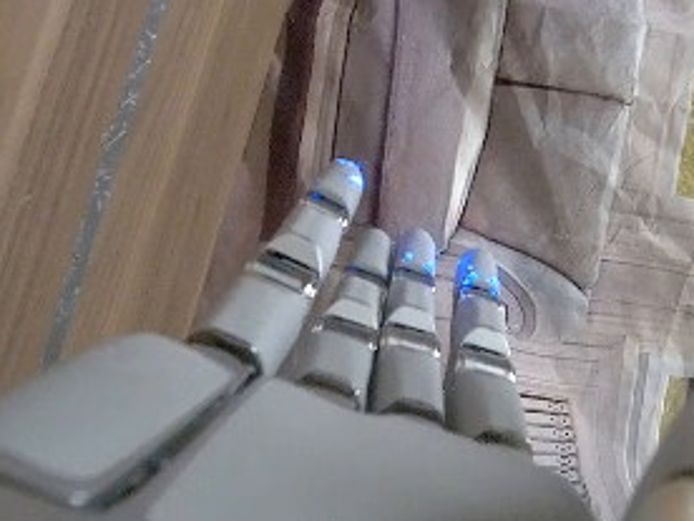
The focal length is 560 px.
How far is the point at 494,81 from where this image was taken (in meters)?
0.587

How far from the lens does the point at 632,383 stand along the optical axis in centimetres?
58.0

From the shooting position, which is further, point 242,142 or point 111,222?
point 242,142

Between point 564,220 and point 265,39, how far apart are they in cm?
34.2

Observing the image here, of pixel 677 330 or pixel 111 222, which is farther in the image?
pixel 677 330

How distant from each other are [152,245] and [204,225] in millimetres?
108

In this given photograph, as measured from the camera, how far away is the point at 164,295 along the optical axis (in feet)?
1.602

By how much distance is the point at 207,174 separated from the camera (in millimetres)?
509

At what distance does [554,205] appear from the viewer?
575 mm

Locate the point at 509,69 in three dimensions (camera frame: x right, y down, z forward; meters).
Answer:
(0.175, -0.188, 0.579)

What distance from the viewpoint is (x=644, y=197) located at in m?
0.545

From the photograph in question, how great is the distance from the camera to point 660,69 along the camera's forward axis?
21.13 inches

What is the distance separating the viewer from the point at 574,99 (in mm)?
559

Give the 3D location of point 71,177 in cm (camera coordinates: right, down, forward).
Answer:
(-12.9, -3.7, 31.1)

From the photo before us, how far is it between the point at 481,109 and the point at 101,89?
391mm

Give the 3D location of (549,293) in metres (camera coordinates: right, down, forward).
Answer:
(0.224, 0.033, 0.582)

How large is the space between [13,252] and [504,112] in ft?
1.501

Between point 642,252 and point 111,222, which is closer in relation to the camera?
point 111,222

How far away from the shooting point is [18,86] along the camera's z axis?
0.257 metres

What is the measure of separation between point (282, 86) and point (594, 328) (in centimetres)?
40.8

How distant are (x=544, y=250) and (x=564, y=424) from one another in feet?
0.575
